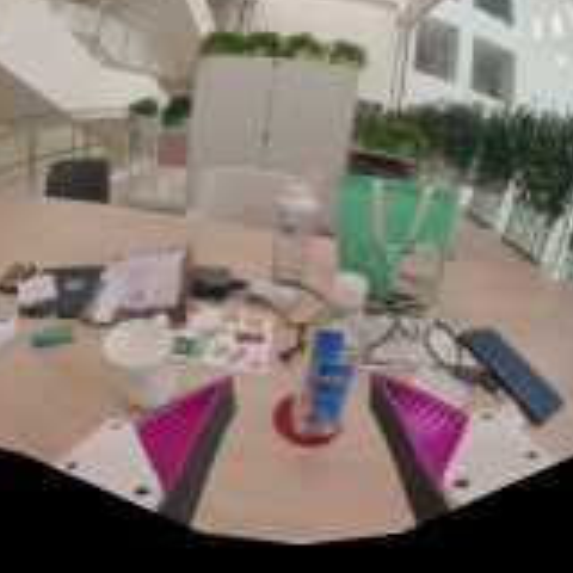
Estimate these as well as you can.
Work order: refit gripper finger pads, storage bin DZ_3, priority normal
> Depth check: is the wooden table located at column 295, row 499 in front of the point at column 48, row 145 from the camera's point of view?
Yes
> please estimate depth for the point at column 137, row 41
3.49 metres.
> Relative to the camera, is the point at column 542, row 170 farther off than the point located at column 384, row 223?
Yes
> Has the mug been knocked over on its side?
No, the mug is standing upright on the table.
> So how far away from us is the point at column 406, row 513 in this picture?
Depth: 0.26 metres.
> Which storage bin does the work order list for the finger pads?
bin DZ_3
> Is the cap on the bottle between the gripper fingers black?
no, the cap is white
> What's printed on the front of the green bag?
a white cartoon cat
